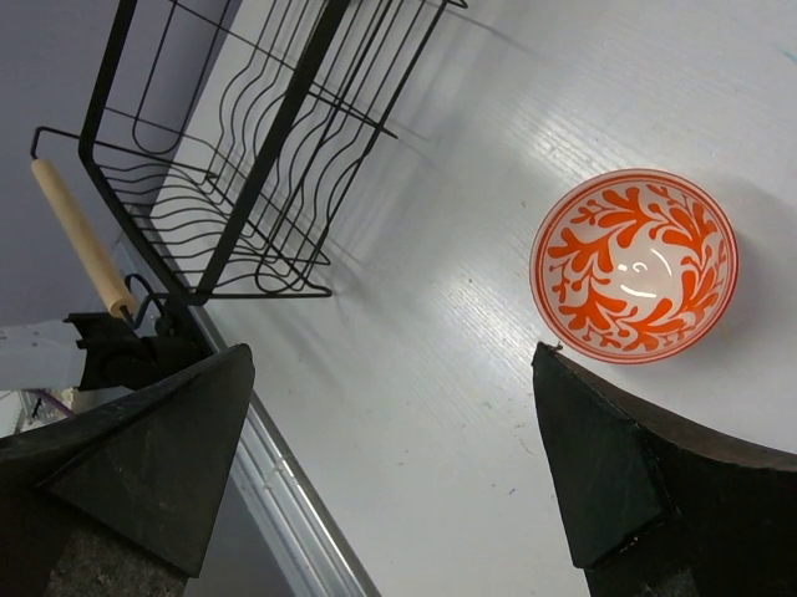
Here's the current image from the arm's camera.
Width-wise, the orange-patterned bowl at 635,255 comes in at 11 cm.
The picture puts the orange-patterned bowl at 635,255 at a depth of 32 cm.
